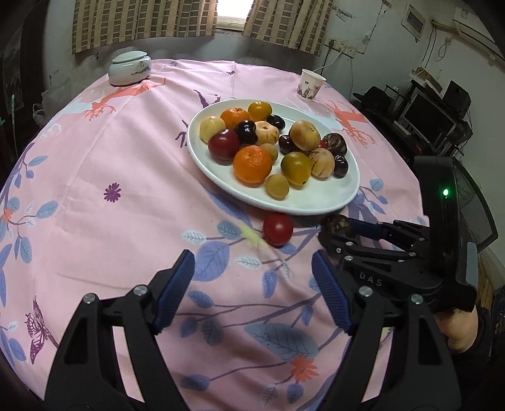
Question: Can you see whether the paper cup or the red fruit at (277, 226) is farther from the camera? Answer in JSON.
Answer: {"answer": "paper cup"}

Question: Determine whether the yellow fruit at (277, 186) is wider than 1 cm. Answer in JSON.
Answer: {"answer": true}

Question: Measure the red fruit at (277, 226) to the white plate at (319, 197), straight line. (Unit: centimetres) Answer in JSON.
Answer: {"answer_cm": 9.2}

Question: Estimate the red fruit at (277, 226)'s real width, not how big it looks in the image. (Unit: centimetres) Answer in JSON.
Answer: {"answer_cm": 3.0}

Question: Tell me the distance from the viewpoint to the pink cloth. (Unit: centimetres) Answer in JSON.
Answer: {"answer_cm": 17.5}

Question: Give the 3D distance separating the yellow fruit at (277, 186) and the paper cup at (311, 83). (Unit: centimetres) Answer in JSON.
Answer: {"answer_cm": 39.5}

